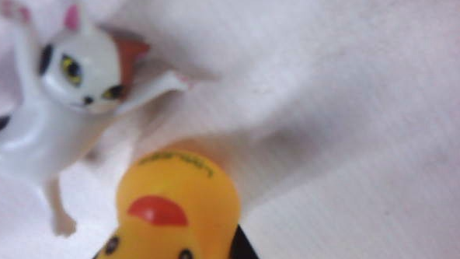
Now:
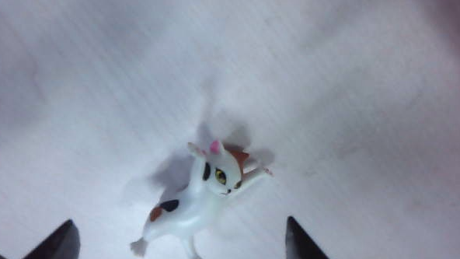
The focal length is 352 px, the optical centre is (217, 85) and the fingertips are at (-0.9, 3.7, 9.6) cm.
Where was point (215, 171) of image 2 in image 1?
[60, 60]
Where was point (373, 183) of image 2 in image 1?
[371, 117]
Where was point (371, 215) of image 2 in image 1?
[361, 171]
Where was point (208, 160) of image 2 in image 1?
[53, 40]
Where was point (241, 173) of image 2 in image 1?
[122, 72]
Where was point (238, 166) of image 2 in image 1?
[117, 60]
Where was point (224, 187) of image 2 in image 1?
[76, 92]
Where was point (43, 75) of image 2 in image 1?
out of view
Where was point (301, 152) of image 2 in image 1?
[249, 51]
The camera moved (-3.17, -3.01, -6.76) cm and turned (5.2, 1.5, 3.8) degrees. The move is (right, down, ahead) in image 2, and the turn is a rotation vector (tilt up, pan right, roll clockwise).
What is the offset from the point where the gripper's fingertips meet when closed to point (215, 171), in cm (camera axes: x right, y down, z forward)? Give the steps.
Same point in image 1: (60, 60)
Lens distortion: small
Corrected for the turn = (60, 60) rotated by (-5.2, -1.5, -3.8) degrees = (49, 103)
Parallax in x = 49 - 215 = -166 px
Pixels from centre = 49 - 217 = -168 px
Depth = (focal length × move right - pixels from centre × move ahead) / parallax = (352 × (-3.17) - (-168) × (-6.76)) / (-166) = (-1115.84 - 1135.68) / (-166) = -2251.52 / (-166) = 13.6 cm
Right of the camera = (x - centre x) × depth / focal length = (215 - 217) × 13.6 / 352 = -0.1 cm
Down from the camera = (y - centre y) × depth / focal length = (171 - 85) × 13.6 / 352 = 3.3 cm
Offset = (right, down, depth) - fingertips = (-0.1, 3.3, 13.6) - (-0.9, 3.7, 9.6) = (0.8, -0.4, 4.0) cm
Is that point where the fingertips would close? no
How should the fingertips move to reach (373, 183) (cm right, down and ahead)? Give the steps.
Same point in image 1: (371, 117)
Lens distortion: small
Corrected for the turn = (371, 117) rotated by (-5.2, -1.5, -3.8) degrees = (365, 139)
Parallax in y = 139 - 183 = -44 px
Pixels from centre = 139 - 85 = 54 px
Depth = (focal length × move down - pixels from centre × move ahead) / parallax = (352 × (-3.01) - 54 × (-6.76)) / (-44) = (-1059.52 - (-365.04)) / (-44) = -694.48 / (-44) = 15.8 cm
Right of the camera = (x - centre x) × depth / focal length = (373 - 217) × 15.8 / 352 = 7.0 cm
Down from the camera = (y - centre y) × depth / focal length = (183 - 85) × 15.8 / 352 = 4.4 cm
Offset = (right, down, depth) - fingertips = (7.0, 4.4, 15.8) - (-0.9, 3.7, 9.6) = (7.9, 0.7, 6.2) cm
Is that point where the fingertips would close? no
